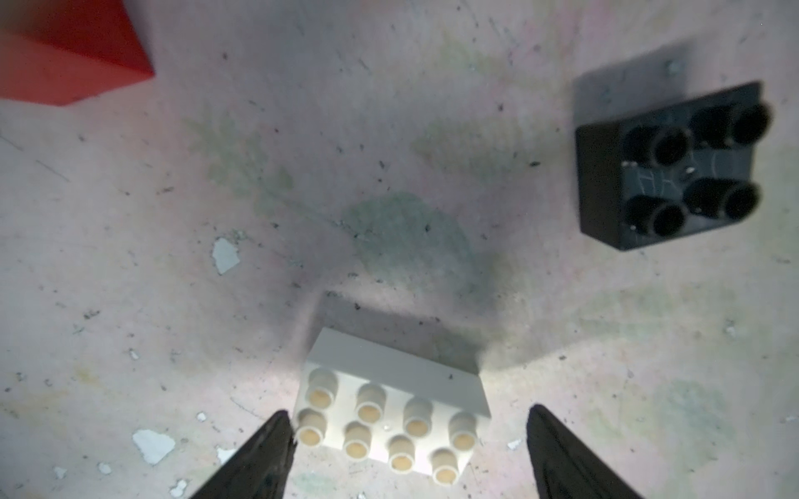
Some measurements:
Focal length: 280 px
Whats the length of the white oblong lego brick near (390, 411)
Answer in cm. 5.9 cm
Could you tell me how far apart the black square brick near (666, 169) and the white oblong lego brick near (390, 411) really are, in cm? 9.8 cm
